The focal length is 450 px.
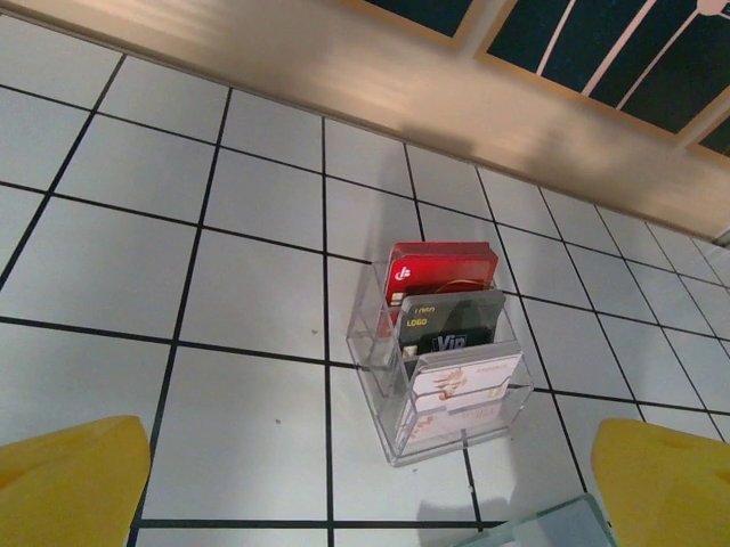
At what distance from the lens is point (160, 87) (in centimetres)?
41.9

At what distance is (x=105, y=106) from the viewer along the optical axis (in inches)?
14.81

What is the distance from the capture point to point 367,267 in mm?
382

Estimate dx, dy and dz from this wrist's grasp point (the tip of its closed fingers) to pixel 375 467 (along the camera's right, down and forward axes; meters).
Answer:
(0.007, 0.085, 0.186)

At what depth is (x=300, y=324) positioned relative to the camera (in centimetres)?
32.2

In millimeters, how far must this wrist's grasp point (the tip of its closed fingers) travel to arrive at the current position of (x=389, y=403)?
197

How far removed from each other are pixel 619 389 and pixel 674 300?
22.1 cm

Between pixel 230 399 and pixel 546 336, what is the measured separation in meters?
0.291

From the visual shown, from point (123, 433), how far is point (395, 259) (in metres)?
0.217

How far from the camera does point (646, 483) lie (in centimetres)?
7.9

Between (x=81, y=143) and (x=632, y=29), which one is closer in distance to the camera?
(x=81, y=143)

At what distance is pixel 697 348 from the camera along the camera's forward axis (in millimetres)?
509

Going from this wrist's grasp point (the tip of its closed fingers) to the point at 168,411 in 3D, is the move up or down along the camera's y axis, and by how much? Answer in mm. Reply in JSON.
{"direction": "down", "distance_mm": 42}

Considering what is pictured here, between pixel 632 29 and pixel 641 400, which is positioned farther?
pixel 632 29

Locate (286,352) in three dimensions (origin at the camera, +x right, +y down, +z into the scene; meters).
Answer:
(-0.051, 0.052, 0.304)

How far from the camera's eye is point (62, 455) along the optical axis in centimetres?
7.3

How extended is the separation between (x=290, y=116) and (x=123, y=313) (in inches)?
11.04

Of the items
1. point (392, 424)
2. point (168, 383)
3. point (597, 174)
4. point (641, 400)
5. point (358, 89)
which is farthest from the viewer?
point (597, 174)

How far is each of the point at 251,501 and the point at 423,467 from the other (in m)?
0.112

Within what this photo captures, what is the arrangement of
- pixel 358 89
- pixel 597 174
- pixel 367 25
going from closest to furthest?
pixel 367 25
pixel 358 89
pixel 597 174

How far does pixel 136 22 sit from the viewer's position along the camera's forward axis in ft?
1.446

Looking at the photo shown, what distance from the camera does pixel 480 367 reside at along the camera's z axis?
294mm

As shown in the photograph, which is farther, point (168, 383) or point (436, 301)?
point (436, 301)

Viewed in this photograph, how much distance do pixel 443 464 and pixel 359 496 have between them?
6.5cm

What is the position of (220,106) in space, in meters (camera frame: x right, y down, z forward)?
(-0.138, -0.165, 0.436)

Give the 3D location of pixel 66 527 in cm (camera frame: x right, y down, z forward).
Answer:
(-4.7, 4.0, 7.0)

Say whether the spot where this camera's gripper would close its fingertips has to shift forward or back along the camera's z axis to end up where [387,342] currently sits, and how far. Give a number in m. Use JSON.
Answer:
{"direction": "forward", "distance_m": 0.193}
